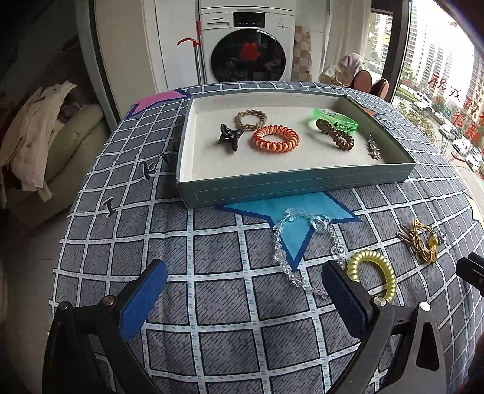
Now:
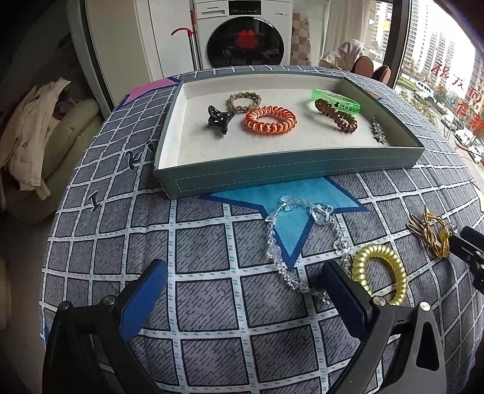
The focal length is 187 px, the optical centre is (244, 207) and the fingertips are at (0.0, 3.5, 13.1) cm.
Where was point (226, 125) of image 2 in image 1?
[236, 143]
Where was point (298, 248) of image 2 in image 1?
[300, 252]
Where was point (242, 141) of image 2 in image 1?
[250, 158]
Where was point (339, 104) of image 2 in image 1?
[338, 124]
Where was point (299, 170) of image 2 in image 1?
[302, 186]
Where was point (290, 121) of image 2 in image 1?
[294, 141]
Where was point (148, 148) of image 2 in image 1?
[163, 160]
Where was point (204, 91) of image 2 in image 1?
[212, 107]
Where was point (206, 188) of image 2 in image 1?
[220, 200]
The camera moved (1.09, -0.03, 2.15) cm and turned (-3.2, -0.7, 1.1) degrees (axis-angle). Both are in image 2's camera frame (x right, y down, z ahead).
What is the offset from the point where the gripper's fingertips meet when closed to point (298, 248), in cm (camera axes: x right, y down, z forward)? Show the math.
Same point in image 1: (300, 252)
Lens distortion: small
Without the rotation = (300, 252) rotated by (3.2, 0.7, -1.1) degrees = (303, 240)
Shift in y = 240 - 248 = -8 px, too small to triangulate
Depth ≈ 12.2 cm
Right of the camera ≈ 3.7 cm
Down from the camera ≈ 2.8 cm
Offset = (right, down, depth) - fingertips = (3.7, 2.8, 12.2) - (0.0, 3.5, 13.1) = (3.7, -0.7, -0.9) cm
Between the fingers? maybe
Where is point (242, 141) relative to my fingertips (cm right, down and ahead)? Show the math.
Same point in image 1: (250, 158)
Lens distortion: small
Without the rotation = (250, 158) rotated by (3.2, 0.7, -1.1) degrees = (251, 147)
Shift in x = 251 - 242 = 9 px, too small to triangulate
Depth ≈ 18.0 cm
Right of the camera ≈ -0.2 cm
Down from the camera ≈ -6.6 cm
Offset = (right, down, depth) - fingertips = (-0.2, -6.6, 18.0) - (0.0, 3.5, 13.1) = (-0.2, -10.1, 4.9) cm
Between the fingers? no
